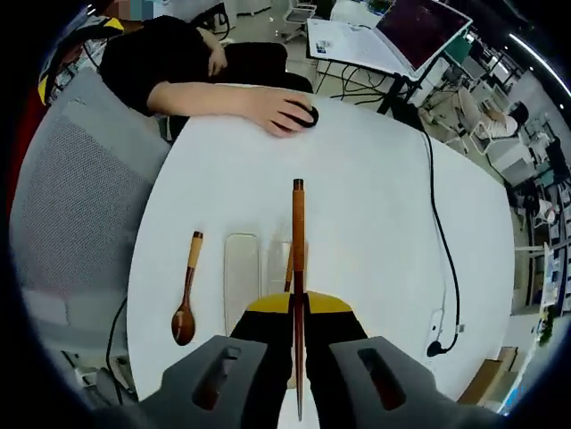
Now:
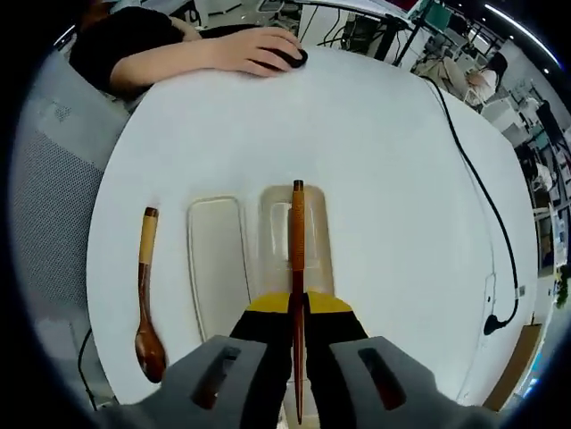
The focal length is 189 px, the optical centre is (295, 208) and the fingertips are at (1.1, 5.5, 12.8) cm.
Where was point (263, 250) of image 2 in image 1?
[271, 273]
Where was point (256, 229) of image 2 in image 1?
[268, 257]
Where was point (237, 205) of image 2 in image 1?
[257, 241]
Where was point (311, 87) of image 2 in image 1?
[319, 145]
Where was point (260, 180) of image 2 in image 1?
[273, 225]
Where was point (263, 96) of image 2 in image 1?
[280, 152]
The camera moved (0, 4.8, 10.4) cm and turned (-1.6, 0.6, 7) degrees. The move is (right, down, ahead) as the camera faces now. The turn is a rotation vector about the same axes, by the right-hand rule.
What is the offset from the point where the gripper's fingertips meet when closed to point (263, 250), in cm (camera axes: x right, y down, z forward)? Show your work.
Match in image 1: (271, 273)
Lens distortion: too large to triangulate
Depth ≈ 15.0 cm
Right of the camera = (x - centre x) × depth / focal length = (263 - 295) × 15.0 / 189 = -2.5 cm
Down from the camera = (y - centre y) × depth / focal length = (250 - 208) × 15.0 / 189 = 3.3 cm
From the fingertips = (right, down, depth) - fingertips = (-2.5, 3.3, 15.0) - (1.1, 5.5, 12.8) = (-3.6, -2.2, 2.2) cm
Between the fingers? no
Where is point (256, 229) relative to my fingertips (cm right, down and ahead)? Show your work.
Match in image 1: (268, 257)
Lens distortion: small
With the camera's turn undone = (268, 257) rotated by (1.6, -0.6, -7) degrees = (272, 255)
Parallax in y = 255 - 229 = 26 px
Pixels from centre = 255 - 208 = 47 px
Depth = (focal length × move down - pixels from centre × move ahead) / parallax = (189 × 4.8 - 47 × 10.4) / 26 = (907.2 - 488.8) / 26 = 418.4 / 26 = 16.1 cm
Right of the camera = (x - centre x) × depth / focal length = (256 - 295) × 16.1 / 189 = -3.3 cm
Down from the camera = (y - centre y) × depth / focal length = (229 - 208) × 16.1 / 189 = 1.8 cm
From the fingertips = (right, down, depth) - fingertips = (-3.3, 1.8, 16.1) - (1.1, 5.5, 12.8) = (-4.4, -3.7, 3.3) cm
Between the fingers? no
